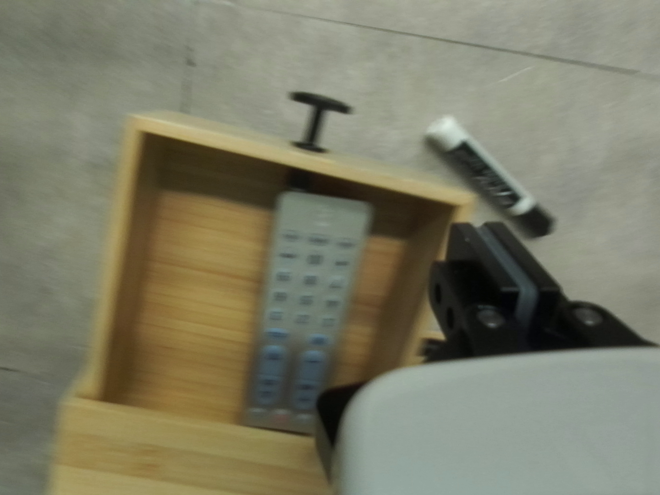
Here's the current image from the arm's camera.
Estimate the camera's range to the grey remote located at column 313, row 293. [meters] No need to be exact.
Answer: 0.27
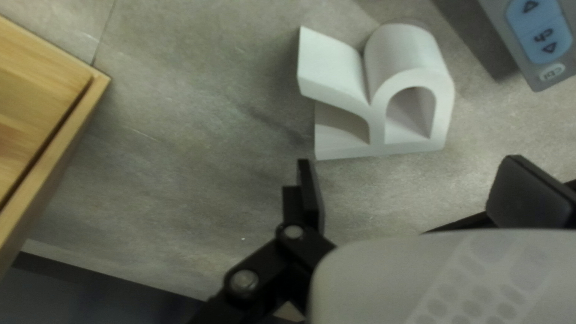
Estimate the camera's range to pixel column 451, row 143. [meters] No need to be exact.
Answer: 0.21
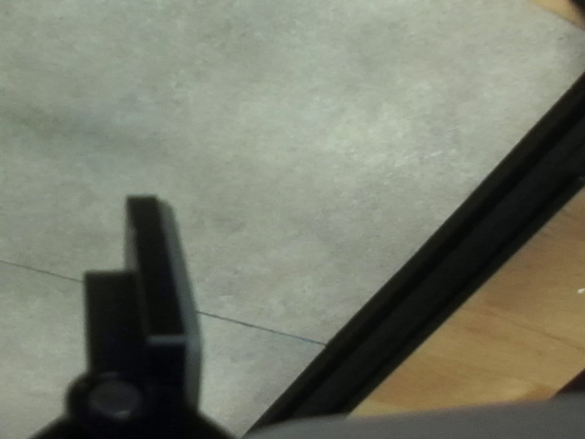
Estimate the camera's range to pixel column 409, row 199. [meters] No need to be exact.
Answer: 0.36
